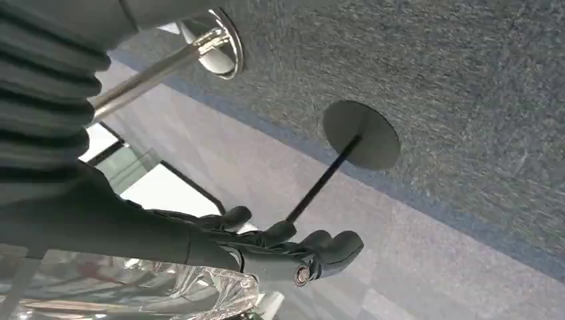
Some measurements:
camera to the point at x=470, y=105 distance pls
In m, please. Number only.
0.723
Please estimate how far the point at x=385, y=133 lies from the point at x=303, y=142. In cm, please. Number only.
43.0
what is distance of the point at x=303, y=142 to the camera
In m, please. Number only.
1.312
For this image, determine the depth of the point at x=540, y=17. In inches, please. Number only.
20.8
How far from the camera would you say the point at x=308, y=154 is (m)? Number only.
1.363
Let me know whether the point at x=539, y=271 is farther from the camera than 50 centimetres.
yes
